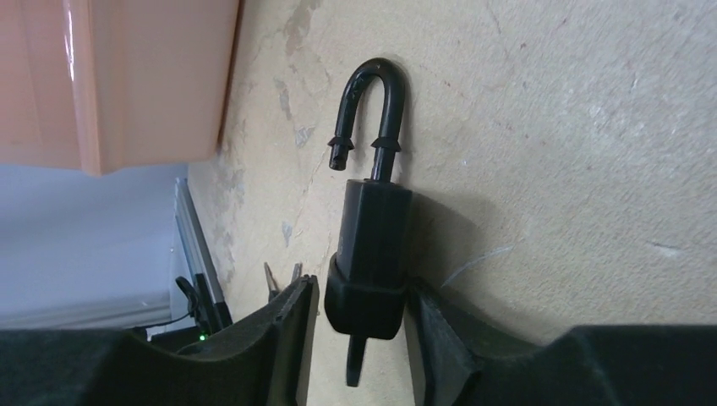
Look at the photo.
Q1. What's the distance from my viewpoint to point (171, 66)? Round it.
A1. 31 cm

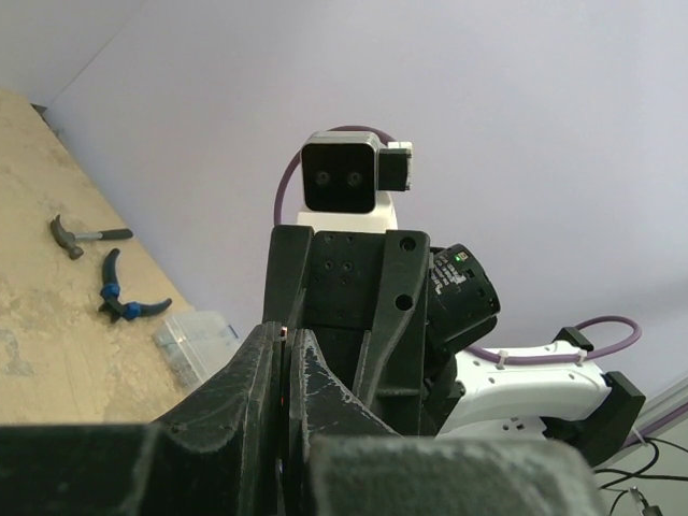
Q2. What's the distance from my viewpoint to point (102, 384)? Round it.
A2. 48 cm

